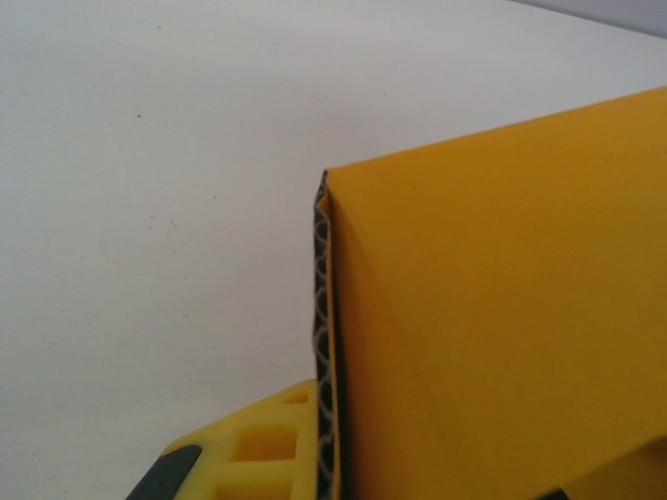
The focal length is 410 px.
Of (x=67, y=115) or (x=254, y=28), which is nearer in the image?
(x=67, y=115)

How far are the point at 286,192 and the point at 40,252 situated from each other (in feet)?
0.410

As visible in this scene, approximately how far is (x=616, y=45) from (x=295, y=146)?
419 millimetres

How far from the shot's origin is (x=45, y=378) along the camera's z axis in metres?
0.167

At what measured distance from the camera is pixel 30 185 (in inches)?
7.76

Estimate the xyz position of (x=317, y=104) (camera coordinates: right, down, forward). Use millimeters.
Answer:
(-9, -98, 275)

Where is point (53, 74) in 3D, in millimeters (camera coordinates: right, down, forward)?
(-155, -98, 226)

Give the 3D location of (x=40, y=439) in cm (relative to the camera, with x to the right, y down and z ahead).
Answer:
(-11.4, 7.4, 15.8)

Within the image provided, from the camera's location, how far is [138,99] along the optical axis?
0.235m

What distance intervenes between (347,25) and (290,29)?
50 mm

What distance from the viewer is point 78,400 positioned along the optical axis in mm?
167

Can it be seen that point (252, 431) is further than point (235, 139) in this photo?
No

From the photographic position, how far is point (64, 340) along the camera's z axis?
0.573 feet

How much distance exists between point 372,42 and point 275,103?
113mm

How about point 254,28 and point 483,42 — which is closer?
point 254,28

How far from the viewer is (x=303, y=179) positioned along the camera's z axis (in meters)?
0.247

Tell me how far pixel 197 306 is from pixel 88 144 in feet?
0.350

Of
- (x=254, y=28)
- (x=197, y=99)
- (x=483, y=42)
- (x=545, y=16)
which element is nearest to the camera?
(x=197, y=99)

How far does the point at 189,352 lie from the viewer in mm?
188

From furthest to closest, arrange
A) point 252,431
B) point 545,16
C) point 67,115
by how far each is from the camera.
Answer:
1. point 545,16
2. point 67,115
3. point 252,431

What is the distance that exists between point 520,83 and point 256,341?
0.322 metres

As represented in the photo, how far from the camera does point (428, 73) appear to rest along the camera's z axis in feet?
1.068

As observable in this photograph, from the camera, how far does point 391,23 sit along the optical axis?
338 mm
